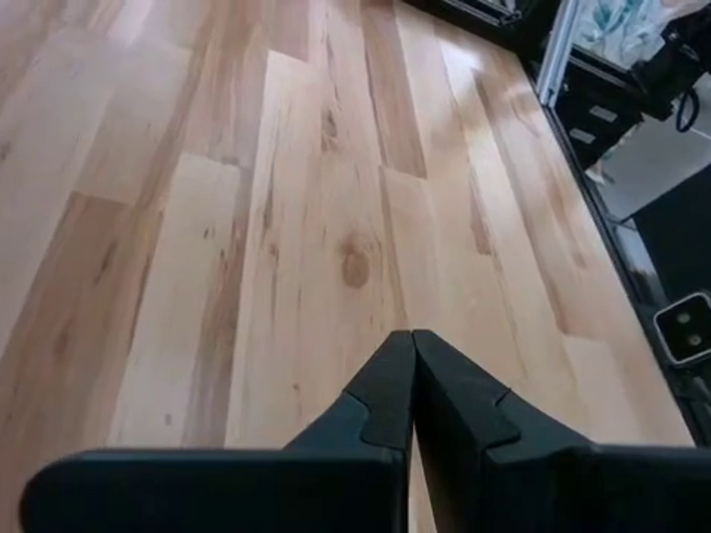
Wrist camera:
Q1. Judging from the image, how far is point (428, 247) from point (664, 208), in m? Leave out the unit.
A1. 2.294

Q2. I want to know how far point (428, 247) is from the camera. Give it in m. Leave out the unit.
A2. 0.328

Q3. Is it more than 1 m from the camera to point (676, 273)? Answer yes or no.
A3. yes

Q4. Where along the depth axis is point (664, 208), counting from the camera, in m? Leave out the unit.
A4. 2.148

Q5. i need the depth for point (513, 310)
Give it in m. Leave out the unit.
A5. 0.327

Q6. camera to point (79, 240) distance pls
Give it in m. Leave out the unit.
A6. 0.230

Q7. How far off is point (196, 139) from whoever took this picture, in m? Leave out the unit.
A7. 0.299

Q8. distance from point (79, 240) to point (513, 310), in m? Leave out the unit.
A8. 0.262

